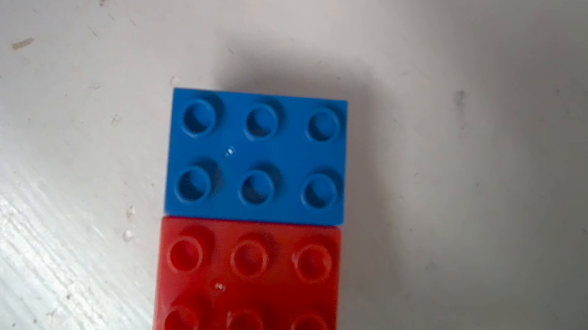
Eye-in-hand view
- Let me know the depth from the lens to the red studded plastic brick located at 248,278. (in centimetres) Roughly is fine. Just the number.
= 8
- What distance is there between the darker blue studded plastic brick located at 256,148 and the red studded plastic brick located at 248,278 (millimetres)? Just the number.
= 28
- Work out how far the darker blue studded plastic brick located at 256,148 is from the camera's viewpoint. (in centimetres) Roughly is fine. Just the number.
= 9
